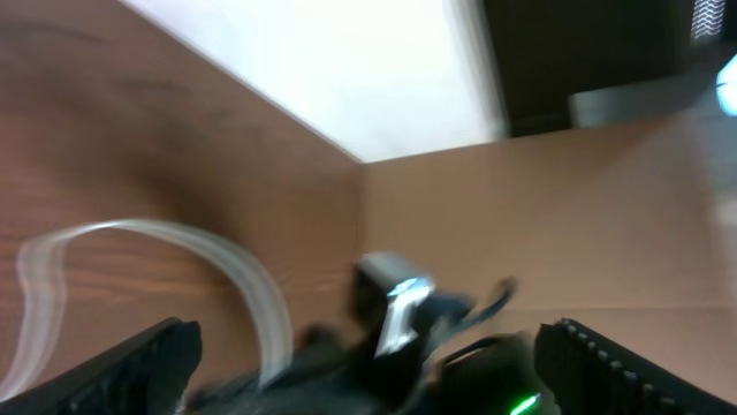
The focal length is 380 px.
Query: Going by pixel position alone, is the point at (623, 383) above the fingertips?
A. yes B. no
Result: B. no
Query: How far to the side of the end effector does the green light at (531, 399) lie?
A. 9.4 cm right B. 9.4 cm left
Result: A. 9.4 cm right
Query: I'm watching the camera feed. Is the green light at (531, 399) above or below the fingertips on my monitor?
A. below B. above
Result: A. below
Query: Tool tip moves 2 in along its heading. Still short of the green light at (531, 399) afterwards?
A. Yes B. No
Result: A. Yes
